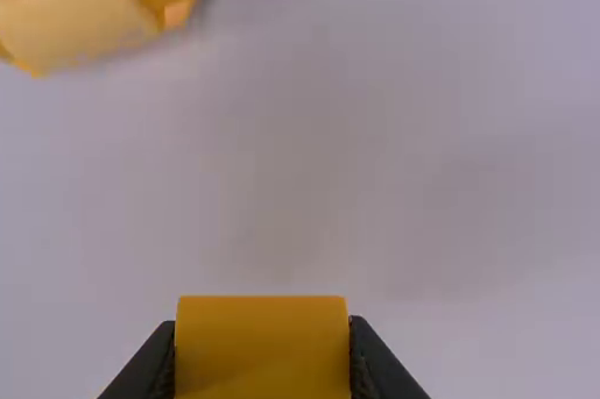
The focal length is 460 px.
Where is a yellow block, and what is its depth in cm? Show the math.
Position in the image: (261, 363)
Edges: (175, 367), (348, 367)
Apparent size = 348 - 175 = 173 px
True size ≈ 3.1 cm
Distance from the camera = focal length · true size / apparent size = 460 · 3.1 / 173 = 8.2 cm
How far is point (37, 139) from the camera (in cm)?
15.2
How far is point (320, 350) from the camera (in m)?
0.082
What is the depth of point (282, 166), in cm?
15.4
